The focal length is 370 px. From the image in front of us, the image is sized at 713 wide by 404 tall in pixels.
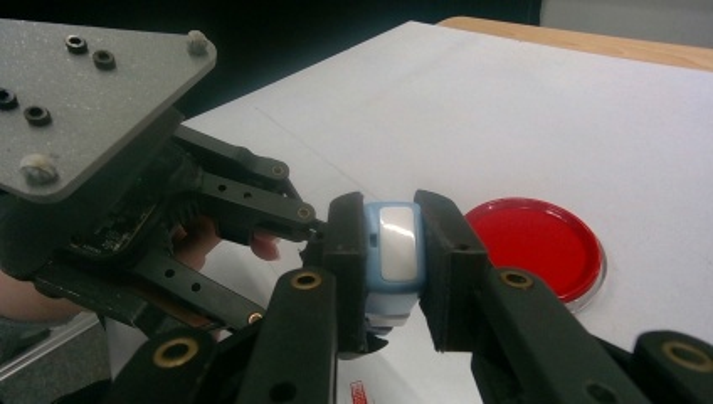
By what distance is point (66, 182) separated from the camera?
0.074 m

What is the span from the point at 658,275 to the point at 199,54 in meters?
0.231

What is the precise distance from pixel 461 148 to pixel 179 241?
223 millimetres

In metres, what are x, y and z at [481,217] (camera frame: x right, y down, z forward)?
(0.078, 0.009, 0.223)

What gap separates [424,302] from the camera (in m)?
0.089

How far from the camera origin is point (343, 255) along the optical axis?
2.99 inches

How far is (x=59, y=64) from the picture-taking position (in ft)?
0.278

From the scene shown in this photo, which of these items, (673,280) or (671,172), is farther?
(671,172)

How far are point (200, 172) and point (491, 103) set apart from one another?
0.289 m

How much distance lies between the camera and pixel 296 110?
414mm

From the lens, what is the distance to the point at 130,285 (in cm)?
12.0

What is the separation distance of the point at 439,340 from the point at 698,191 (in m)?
0.240

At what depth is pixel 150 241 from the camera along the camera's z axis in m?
0.126

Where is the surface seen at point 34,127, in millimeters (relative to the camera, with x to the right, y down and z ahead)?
(-68, -16, 77)

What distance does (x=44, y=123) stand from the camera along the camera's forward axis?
0.077 m

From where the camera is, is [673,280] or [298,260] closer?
[673,280]

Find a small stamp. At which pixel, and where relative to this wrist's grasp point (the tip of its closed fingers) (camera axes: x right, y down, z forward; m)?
(396,253), offset (0.001, 0.004, -0.023)

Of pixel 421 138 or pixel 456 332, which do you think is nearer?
pixel 456 332
